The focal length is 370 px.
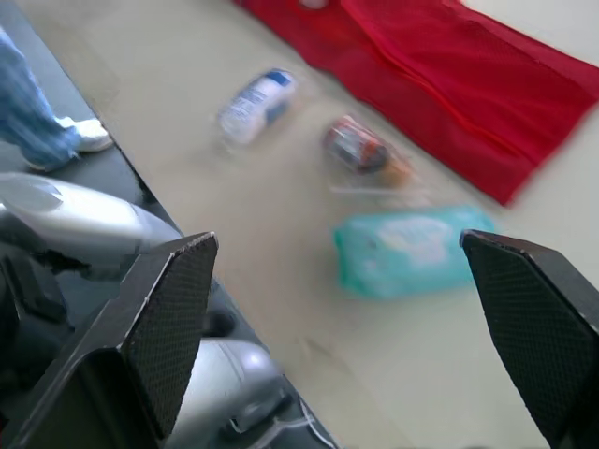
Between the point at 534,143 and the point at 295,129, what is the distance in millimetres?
171

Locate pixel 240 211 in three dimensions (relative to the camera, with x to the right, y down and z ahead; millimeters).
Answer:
(-37, -8, 238)

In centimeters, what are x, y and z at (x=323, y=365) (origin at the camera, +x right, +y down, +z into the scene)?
(1.4, 7.5, 19.3)

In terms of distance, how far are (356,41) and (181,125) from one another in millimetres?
159

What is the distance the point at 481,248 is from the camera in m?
0.093

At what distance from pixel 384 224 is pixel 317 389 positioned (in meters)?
0.094

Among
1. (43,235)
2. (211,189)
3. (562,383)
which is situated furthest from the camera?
(43,235)

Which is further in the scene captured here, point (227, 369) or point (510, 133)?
point (227, 369)

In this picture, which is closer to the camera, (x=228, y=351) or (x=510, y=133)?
(x=510, y=133)

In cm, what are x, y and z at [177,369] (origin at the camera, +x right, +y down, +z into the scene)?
(-2.4, 2.9, 7.3)

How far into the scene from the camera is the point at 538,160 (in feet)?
0.813

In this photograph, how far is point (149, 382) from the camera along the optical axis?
6.2 centimetres

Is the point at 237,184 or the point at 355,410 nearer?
the point at 355,410

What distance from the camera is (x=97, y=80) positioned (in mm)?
299

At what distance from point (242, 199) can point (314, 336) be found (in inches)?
3.93

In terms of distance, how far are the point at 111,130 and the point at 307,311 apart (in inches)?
7.88

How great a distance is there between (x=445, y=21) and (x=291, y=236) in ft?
0.817

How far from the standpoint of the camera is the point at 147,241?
0.490m

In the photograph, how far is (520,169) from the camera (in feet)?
0.793

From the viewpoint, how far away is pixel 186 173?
0.833 ft

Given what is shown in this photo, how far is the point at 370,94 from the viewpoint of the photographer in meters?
0.279

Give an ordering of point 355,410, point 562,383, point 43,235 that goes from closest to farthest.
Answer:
1. point 562,383
2. point 355,410
3. point 43,235

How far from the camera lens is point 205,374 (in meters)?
0.392
